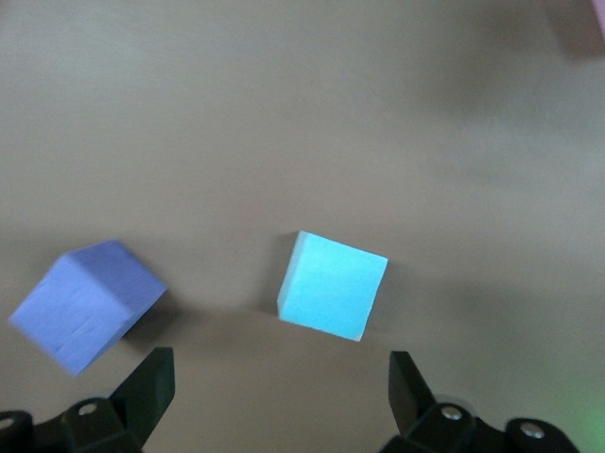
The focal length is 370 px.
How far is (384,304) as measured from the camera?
0.314m

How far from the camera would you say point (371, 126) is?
28.7 cm

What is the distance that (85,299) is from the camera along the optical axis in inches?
9.27

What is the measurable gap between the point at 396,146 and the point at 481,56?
0.095 meters

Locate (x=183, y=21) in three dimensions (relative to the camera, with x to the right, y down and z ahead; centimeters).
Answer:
(-8.8, -15.2, 26.4)

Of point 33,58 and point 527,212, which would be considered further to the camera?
point 527,212

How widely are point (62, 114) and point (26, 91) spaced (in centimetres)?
2.8

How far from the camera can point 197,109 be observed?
0.275 meters

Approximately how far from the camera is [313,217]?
297 millimetres

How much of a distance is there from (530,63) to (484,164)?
8.5 cm

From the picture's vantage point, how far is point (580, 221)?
0.314 metres

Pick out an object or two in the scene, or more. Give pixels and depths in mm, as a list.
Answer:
- purple block (85,302): 236 mm
- light blue block (334,298): 241 mm

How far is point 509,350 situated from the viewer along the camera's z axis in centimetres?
33.2

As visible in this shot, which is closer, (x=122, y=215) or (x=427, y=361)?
(x=122, y=215)

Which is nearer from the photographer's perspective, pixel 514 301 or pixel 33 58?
pixel 33 58

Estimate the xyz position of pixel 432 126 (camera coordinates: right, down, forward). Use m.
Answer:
(0.101, -0.083, 0.291)

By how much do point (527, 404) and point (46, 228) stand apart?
0.447 metres

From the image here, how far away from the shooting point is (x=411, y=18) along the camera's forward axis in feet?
0.900
